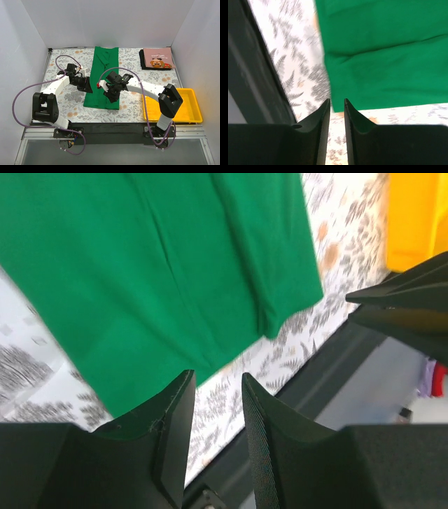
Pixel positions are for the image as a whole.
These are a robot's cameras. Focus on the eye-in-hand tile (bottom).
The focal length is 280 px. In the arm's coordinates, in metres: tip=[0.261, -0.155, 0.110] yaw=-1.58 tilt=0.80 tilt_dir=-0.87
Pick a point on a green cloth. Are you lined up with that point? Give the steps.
Green cloth: at (161, 263)
Going straight down, the gripper lands at: (145, 331)
Error right in the picture ≈ 0.018 m
Error up in the picture ≈ 0.050 m
Picture right, in the arm's axes = (cos(yaw), sin(yaw)) = (cos(-1.58), sin(-1.58)) = (-0.009, -1.000)
Picture up, in the arm's axes = (-sin(yaw), cos(yaw)) = (1.000, -0.009)
Move = error right × picture right + error up × picture up = 0.018 × (-0.009, -1.000) + 0.050 × (1.000, -0.009) = (0.050, -0.018) m
Goal = tip + move = (0.261, -0.155) + (0.050, -0.018) = (0.311, -0.173) m
Length of the move = √(0.050² + (-0.018)²) = 0.053 m
Lined up (within 0.02 m)? 0.053 ≥ 0.02, so no
